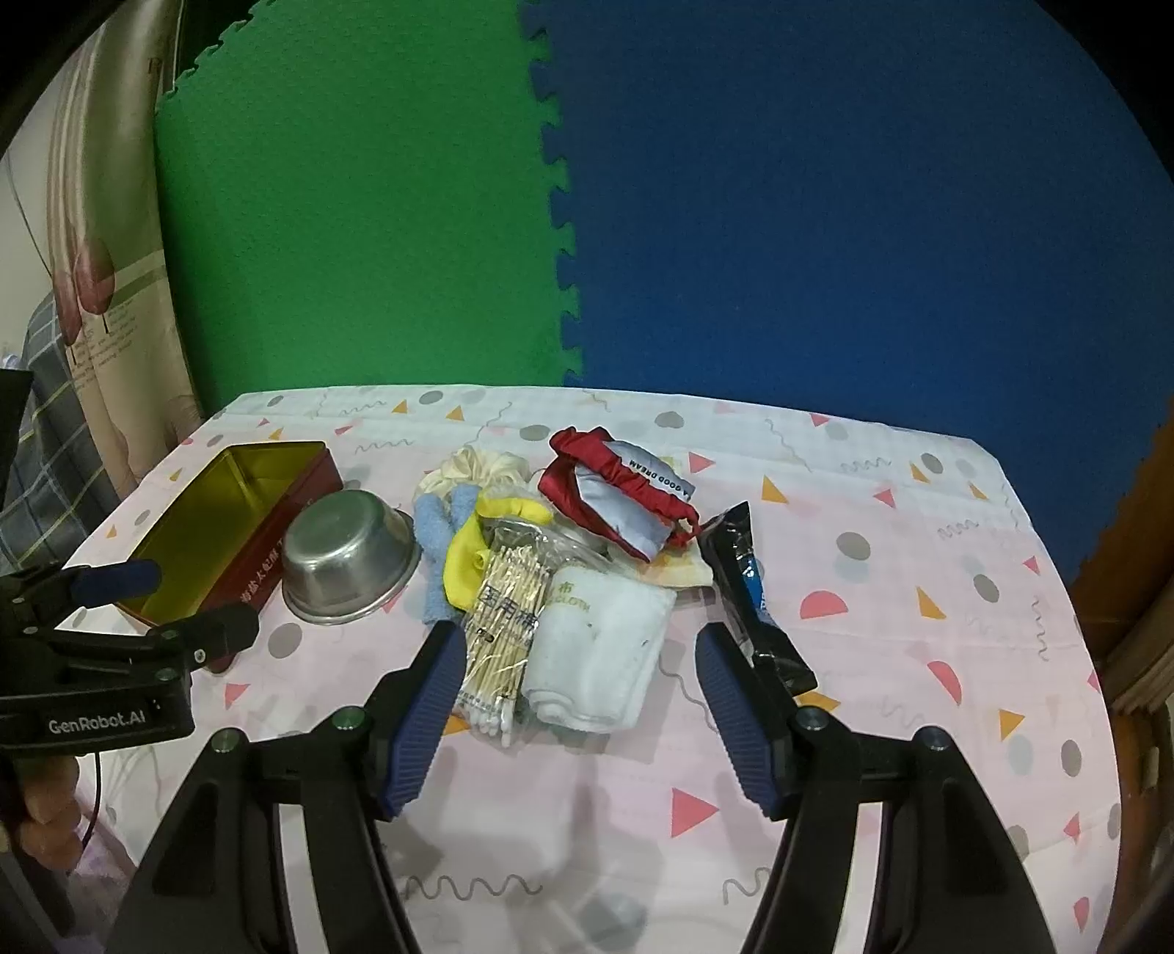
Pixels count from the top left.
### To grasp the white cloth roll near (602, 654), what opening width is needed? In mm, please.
59

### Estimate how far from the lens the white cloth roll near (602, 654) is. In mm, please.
206

